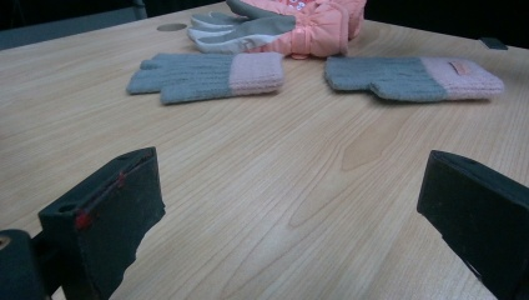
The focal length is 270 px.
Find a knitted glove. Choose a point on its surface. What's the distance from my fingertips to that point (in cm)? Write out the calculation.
Where the fingertips would meet: at (287, 168), depth ~ 11.4 cm
Knitted glove: at (419, 79), depth ~ 26.7 cm
Forward = object depth - fingertip depth = 26.7 - 11.4 = 15.3 cm
Right of the fingertips ~ 14.5 cm
Down from the fingertips ~ -7.8 cm
Distance = sqrt(forward**2 + right**2 + down**2) = sqrt(15.3**2 + 14.5**2 + (-7.8)**2) = 22.5 cm
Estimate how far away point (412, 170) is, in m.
0.183
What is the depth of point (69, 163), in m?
0.191
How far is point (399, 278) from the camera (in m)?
0.127
